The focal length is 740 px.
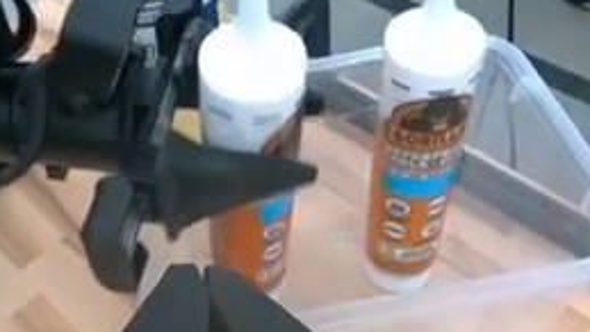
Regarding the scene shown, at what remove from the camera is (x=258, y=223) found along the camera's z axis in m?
0.421

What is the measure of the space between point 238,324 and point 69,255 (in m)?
0.525

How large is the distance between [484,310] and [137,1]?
22.8 cm

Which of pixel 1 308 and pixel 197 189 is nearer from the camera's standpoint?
pixel 197 189

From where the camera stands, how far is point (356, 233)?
593mm

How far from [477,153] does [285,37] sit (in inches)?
9.26

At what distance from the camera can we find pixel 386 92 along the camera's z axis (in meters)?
0.419

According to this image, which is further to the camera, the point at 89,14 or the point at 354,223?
the point at 354,223

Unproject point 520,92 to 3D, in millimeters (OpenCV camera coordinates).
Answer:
(128, -44, 475)

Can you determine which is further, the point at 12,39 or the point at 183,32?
the point at 183,32

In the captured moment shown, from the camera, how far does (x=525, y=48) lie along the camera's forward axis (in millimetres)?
1969

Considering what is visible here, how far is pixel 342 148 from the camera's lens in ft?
2.069

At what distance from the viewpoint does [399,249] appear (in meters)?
0.514

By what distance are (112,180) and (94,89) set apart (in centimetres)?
5.0

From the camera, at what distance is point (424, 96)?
40.6 centimetres

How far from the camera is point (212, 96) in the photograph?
1.125 feet

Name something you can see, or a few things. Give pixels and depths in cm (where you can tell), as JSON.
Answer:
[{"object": "clear bin", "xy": [547, 251]}, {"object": "brown sealant tube", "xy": [251, 133], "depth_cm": 35.4}]

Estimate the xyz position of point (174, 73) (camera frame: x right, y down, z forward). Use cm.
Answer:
(-6.5, -4.9, 39.2)
